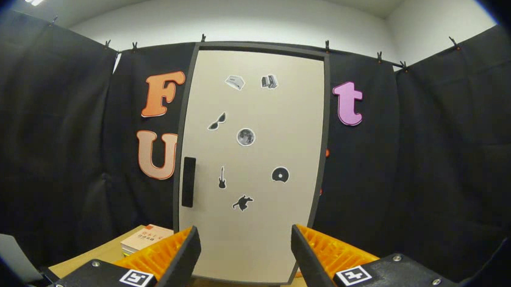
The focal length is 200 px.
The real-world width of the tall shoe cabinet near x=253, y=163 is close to 30.6 centimeters.
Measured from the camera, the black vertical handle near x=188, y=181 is 39.2 centimeters away.
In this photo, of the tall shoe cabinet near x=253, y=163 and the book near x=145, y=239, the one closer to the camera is the tall shoe cabinet.
